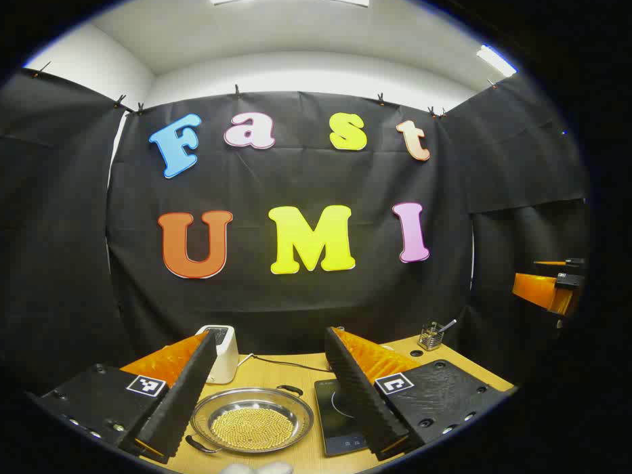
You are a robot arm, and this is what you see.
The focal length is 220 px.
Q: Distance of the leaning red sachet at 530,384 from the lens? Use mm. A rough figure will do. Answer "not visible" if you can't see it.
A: not visible
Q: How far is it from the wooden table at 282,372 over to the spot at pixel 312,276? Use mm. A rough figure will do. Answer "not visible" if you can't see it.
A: 403 mm
